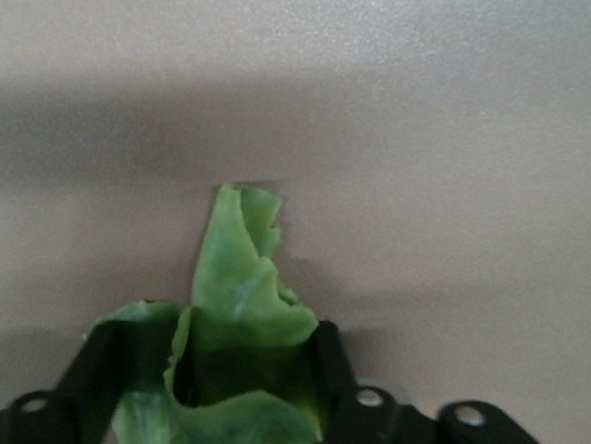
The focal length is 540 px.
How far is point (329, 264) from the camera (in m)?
0.146
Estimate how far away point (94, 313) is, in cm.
14.9
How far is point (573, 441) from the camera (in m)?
0.155
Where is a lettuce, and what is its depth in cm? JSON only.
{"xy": [218, 406], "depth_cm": 12.2}
